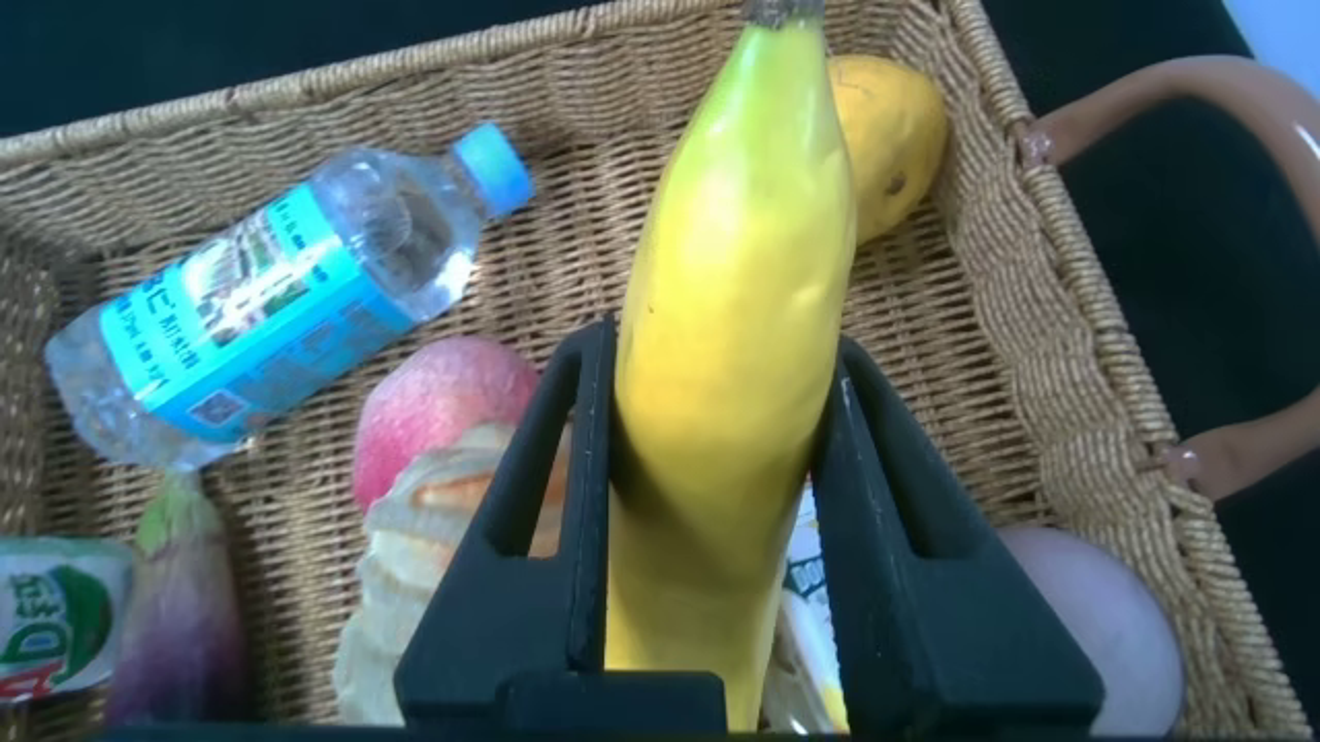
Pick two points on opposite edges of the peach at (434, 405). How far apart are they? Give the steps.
Physical size ≈ 5.8 cm
Edge pixels: (353, 452), (520, 357)
Size in the image = √((520 - 353)² + (452 - 357)²) = 192 px
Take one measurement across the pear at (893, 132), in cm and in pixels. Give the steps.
Physical size ≈ 5.5 cm
Edge pixels: (882, 59), (907, 214)
Size in the image = √((907 - 882)² + (214 - 59)²) = 157 px
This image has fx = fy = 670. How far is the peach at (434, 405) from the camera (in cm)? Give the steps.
Distance from the camera = focal length × physical size / size in the image = 670 × 5.8 / 192 = 20.2 cm
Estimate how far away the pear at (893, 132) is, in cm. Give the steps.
Distance from the camera = focal length × physical size / size in the image = 670 × 5.5 / 157 = 23.5 cm
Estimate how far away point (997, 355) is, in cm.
25.8
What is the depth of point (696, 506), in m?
0.110
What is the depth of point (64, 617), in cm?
21.2
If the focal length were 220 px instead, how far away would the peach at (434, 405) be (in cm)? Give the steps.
Distance from the camera = focal length × physical size / size in the image = 220 × 5.8 / 192 = 6.6 cm
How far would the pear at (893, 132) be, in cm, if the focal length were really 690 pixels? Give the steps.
Distance from the camera = focal length × physical size / size in the image = 690 × 5.5 / 157 = 24.2 cm
